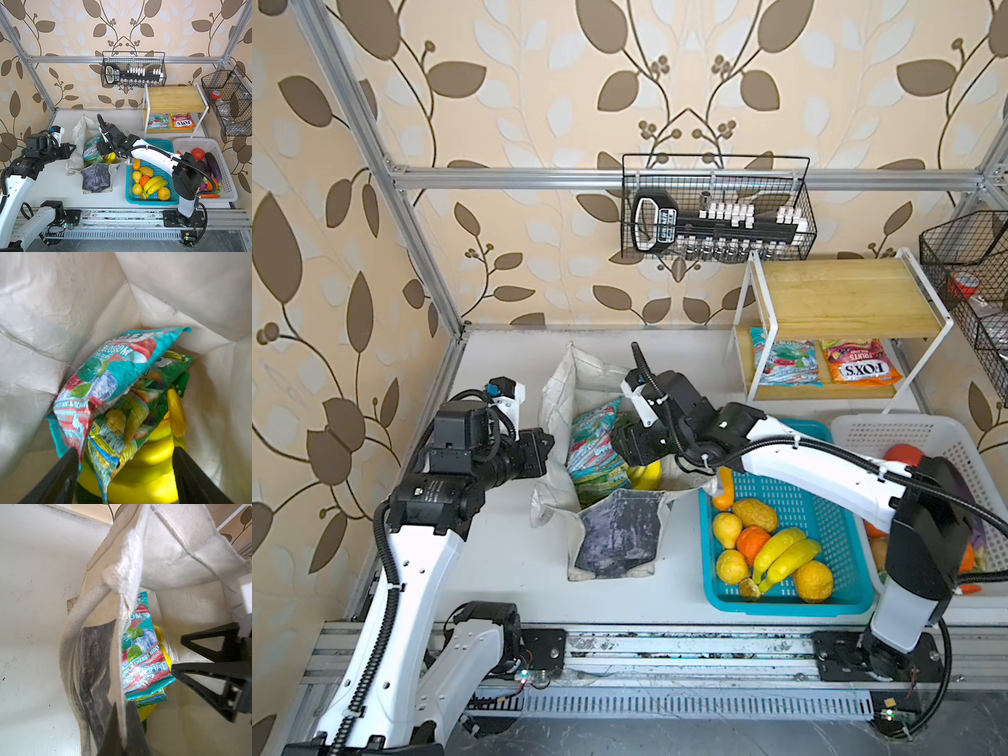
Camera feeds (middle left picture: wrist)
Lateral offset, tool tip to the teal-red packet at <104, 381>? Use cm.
Around 1.6 cm left.
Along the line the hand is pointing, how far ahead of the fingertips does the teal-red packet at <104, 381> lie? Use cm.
That'd be 4.5 cm.
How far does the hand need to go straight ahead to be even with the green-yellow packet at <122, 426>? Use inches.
That'd be 1.9 in.
